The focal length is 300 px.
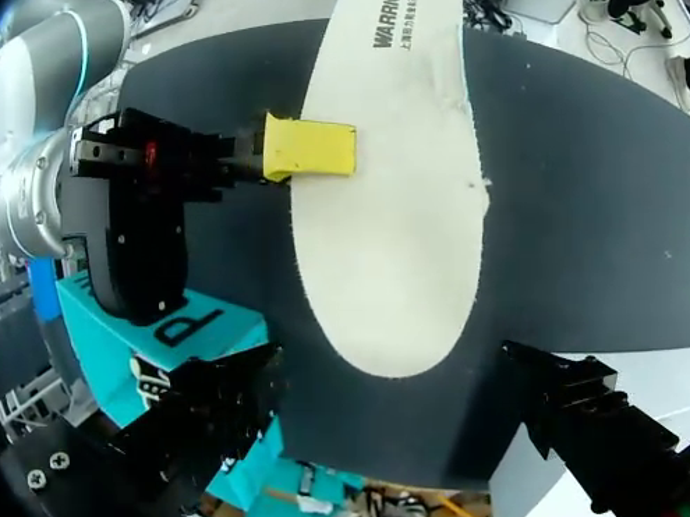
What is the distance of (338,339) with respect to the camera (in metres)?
0.13

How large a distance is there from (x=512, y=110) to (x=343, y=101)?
221mm

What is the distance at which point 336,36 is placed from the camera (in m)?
0.11

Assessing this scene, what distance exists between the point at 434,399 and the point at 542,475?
0.18m

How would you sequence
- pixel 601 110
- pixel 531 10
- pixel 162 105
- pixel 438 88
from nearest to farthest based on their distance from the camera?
pixel 438 88, pixel 601 110, pixel 162 105, pixel 531 10

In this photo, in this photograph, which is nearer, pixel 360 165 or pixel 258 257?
pixel 360 165

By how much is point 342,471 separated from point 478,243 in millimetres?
515

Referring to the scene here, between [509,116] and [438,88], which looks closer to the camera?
[438,88]

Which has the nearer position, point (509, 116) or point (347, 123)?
point (347, 123)

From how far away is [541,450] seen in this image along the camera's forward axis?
0.190 ft

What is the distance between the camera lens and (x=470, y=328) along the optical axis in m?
0.31

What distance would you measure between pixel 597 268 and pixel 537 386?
291 mm

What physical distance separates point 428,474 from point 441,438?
0.11 metres

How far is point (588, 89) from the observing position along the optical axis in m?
0.20

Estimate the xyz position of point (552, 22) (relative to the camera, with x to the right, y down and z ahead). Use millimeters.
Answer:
(685, -831, 577)

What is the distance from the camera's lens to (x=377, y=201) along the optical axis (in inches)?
4.80

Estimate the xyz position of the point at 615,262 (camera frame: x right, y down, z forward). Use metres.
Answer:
(0.310, 0.009, 0.235)

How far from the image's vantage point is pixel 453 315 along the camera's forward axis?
0.12 m

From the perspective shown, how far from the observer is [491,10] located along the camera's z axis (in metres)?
0.64

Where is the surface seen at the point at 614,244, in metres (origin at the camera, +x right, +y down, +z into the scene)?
(0.303, -0.012, 0.231)

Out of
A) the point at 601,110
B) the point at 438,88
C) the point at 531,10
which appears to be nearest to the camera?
the point at 438,88

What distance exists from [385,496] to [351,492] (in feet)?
1.09

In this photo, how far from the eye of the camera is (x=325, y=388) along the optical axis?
385 mm
